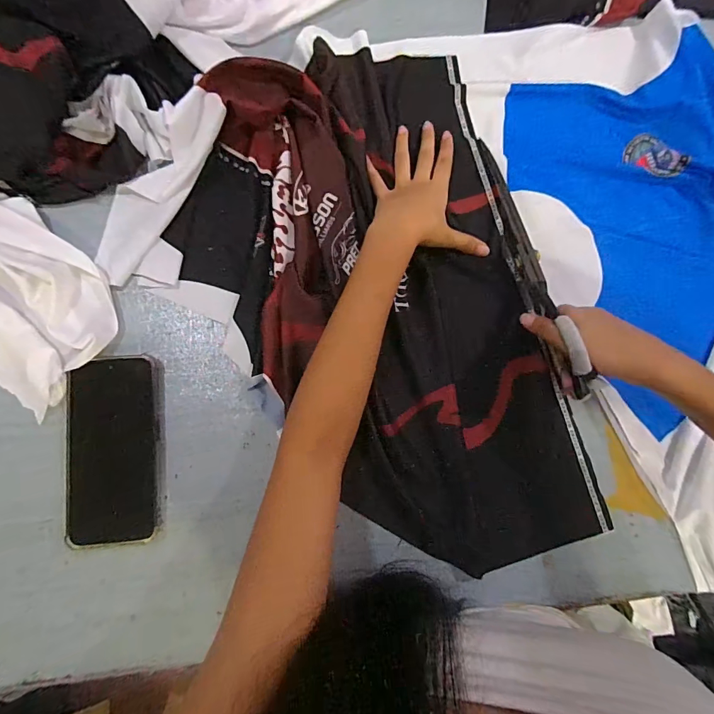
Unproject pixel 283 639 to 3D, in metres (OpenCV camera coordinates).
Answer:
(-0.042, 0.160, 0.226)

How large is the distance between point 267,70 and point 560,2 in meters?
0.368

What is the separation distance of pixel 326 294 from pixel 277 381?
0.327 feet

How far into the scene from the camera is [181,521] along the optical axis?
382 millimetres

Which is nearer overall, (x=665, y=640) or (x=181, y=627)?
(x=181, y=627)

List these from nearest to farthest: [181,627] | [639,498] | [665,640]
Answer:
1. [181,627]
2. [639,498]
3. [665,640]

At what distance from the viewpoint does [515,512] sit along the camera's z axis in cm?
39.7

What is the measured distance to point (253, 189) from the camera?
1.360ft

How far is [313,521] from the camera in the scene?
0.289 m

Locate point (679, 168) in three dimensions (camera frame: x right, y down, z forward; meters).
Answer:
(0.367, -0.215, 0.454)

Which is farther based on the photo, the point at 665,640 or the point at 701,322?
the point at 665,640

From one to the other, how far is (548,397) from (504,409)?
0.167ft

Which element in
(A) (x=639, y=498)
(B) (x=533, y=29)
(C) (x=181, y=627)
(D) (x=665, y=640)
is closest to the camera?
(C) (x=181, y=627)

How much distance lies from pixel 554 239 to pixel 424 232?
17.7 centimetres

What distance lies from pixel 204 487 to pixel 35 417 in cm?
17.2

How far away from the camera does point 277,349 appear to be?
1.277 feet

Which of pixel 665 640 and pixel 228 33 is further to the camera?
pixel 665 640

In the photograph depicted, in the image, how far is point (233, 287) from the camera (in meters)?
0.404

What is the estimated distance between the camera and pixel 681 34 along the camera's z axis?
46.4 cm

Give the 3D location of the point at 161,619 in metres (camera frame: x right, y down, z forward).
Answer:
(-0.182, 0.244, 0.371)

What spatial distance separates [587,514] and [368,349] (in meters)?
0.286

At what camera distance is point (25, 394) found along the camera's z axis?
14.87 inches

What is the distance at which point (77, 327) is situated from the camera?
0.389m
